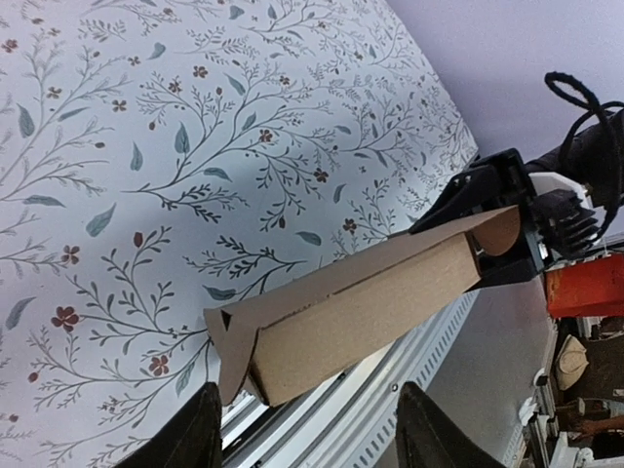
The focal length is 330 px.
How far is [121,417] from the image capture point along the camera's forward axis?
18.7 cm

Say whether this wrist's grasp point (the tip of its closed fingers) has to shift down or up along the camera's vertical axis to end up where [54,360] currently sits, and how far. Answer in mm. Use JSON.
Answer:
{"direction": "down", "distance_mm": 38}

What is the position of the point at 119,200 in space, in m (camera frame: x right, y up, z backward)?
(-0.147, 0.022, -0.228)

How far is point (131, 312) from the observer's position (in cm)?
21.4

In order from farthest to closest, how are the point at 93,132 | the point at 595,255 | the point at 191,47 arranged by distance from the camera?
1. the point at 191,47
2. the point at 93,132
3. the point at 595,255

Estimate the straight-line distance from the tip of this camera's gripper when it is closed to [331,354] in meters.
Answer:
0.066

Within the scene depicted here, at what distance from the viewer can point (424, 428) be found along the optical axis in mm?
69

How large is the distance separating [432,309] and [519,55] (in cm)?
65.0

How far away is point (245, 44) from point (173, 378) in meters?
0.350

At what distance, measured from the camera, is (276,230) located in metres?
0.305

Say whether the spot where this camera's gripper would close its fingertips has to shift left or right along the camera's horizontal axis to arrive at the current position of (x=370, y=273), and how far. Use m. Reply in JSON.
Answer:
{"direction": "right", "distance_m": 0.033}

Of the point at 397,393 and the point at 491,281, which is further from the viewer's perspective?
the point at 397,393

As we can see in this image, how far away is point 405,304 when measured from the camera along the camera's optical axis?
0.603 ft

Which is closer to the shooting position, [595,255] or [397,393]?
[595,255]

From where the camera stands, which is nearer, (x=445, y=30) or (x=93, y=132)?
(x=93, y=132)

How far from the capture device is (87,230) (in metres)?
0.208

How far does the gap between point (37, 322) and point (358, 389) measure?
0.295 m

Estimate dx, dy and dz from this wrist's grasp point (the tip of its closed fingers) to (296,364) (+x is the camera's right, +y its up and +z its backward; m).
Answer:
(-0.006, -0.011, -0.056)

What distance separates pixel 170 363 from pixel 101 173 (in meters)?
0.156

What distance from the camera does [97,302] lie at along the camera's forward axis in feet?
0.659

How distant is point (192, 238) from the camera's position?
257 mm

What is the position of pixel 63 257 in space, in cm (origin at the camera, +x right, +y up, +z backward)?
(-17.6, -2.1, -19.3)

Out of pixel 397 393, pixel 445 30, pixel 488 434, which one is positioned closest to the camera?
pixel 397 393

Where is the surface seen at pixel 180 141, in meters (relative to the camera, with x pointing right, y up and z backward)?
(-0.112, 0.076, -0.270)

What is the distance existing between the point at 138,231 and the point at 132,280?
0.038m

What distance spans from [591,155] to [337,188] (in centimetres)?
25.7

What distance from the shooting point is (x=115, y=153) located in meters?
0.233
